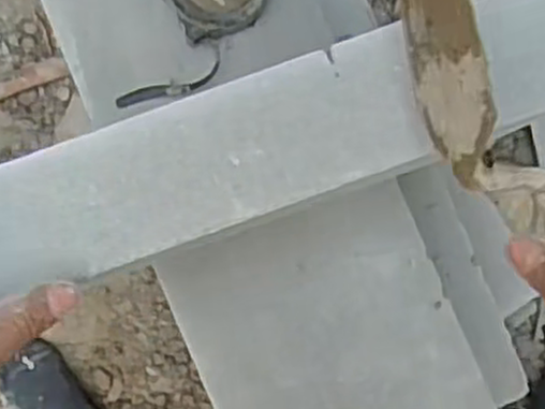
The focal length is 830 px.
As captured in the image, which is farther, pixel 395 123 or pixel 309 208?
pixel 309 208

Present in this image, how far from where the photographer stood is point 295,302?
0.637 meters

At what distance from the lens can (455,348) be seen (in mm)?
639

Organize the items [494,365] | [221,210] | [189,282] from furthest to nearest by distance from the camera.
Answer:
1. [494,365]
2. [189,282]
3. [221,210]

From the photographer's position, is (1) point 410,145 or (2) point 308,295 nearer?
(1) point 410,145

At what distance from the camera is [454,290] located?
718 millimetres

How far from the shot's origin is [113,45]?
64.0 cm

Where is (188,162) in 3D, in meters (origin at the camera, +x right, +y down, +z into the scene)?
(-0.045, -0.022, 0.440)

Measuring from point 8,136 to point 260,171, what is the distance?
635 millimetres

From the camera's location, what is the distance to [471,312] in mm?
717

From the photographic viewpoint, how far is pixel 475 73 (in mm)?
342

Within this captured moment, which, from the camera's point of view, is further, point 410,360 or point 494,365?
point 494,365

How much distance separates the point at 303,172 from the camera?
443mm

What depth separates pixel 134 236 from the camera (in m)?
0.436

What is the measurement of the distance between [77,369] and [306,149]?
2.165ft

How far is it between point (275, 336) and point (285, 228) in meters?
0.084

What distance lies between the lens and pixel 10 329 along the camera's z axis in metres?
0.381

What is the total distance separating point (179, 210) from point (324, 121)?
0.091 metres

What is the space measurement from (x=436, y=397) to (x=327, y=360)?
87 mm

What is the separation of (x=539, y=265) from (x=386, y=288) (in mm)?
270

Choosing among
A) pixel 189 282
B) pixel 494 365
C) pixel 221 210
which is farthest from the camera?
pixel 494 365

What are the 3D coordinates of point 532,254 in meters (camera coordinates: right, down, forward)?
(0.116, 0.023, 0.377)

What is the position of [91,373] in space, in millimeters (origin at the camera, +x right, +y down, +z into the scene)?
(-223, 208, 1011)
